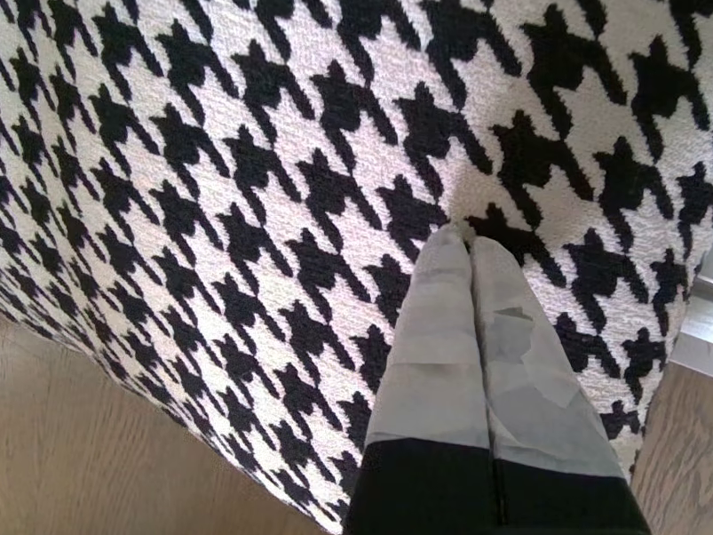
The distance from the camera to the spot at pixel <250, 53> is 13.4 cm.
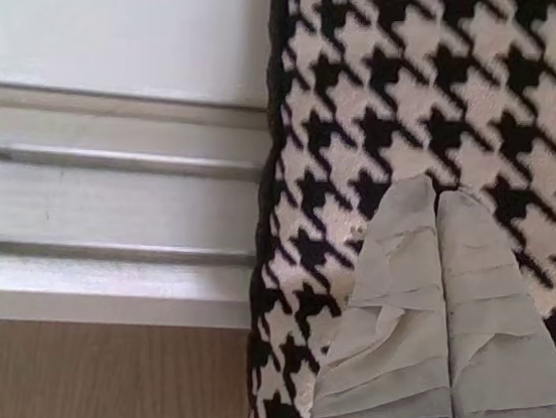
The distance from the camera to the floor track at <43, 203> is 30.4 cm.
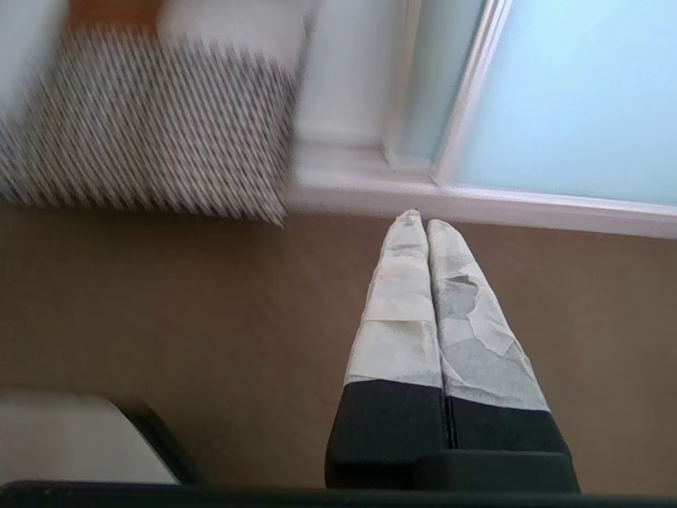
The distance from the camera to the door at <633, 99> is 51.0 cm.
